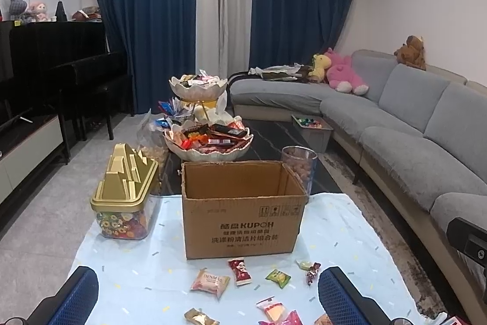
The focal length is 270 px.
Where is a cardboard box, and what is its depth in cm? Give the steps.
Location: (239, 207)
Opposite edges: (183, 211), (304, 206)
Apparent size = √((304 − 183)² + (211 − 206)²) = 121 px
Actual size ≈ 22.8 cm
Depth = focal length × actual size / apparent size = 270 × 22.8 / 121 = 50.9 cm
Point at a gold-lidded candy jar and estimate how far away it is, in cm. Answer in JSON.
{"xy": [122, 201], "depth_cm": 54.6}
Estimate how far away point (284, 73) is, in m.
2.20
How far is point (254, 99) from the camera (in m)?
2.08
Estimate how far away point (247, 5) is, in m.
2.32
